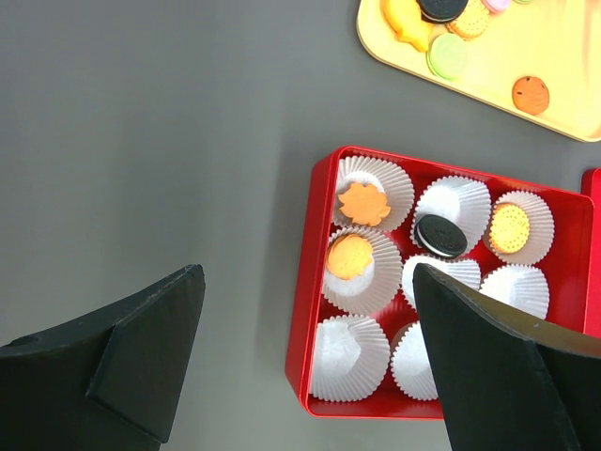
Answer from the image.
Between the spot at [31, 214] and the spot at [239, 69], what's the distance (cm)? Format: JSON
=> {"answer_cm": 19.7}
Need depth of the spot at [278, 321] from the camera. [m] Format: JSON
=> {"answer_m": 0.315}
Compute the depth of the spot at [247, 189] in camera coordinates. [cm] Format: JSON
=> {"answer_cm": 30.9}
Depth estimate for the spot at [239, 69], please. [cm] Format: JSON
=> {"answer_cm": 30.9}
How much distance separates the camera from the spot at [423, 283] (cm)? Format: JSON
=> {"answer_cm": 13.5}
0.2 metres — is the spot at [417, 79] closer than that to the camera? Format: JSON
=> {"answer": false}
